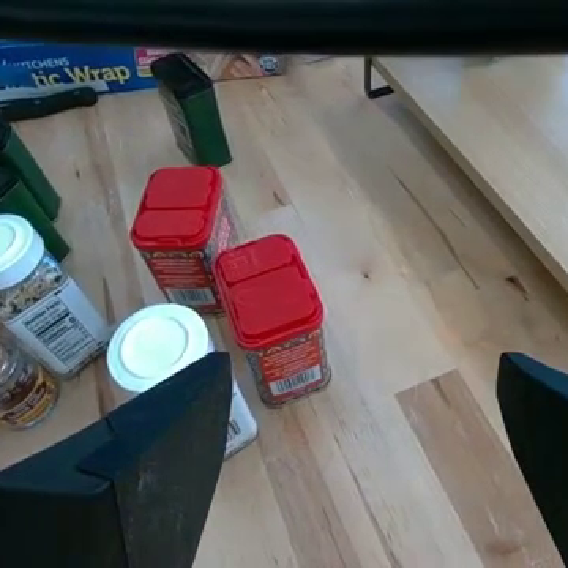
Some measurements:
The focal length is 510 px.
1. To push the red-lidded jar located at <272, 300> away from the white-lidded jar located at <160, 340>, should I put my hand on the right or left side of the red-lidded jar located at <272, 300>, as seen from the camera?
(A) right
(B) left
(B) left
2. If a sheet slid horizontally across the camera's lens and covered the white-lidded jar located at <160, 340> before the red-lidded jar located at <272, 300>, which side did it come in from, right or left?
(A) right
(B) left
(B) left
